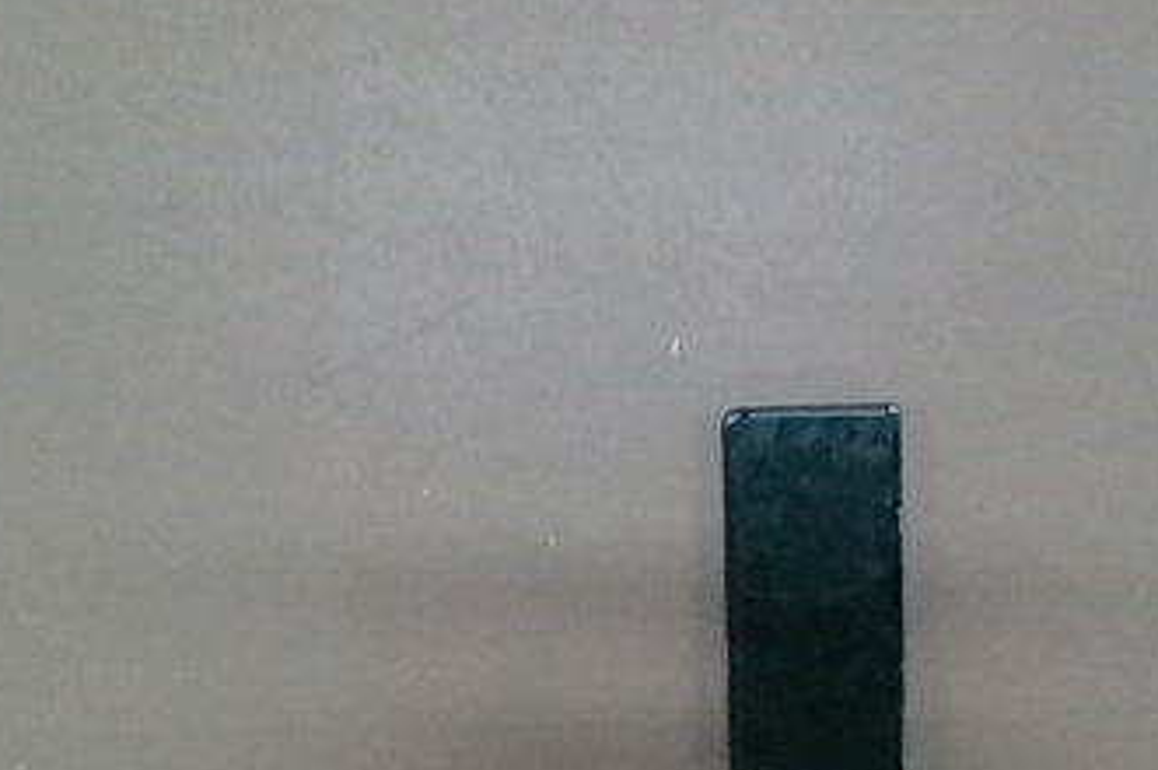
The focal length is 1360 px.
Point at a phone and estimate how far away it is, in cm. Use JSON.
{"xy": [809, 477], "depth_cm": 54.4}
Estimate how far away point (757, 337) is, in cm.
54.6
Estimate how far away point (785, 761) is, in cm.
55.5
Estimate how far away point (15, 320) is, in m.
0.548
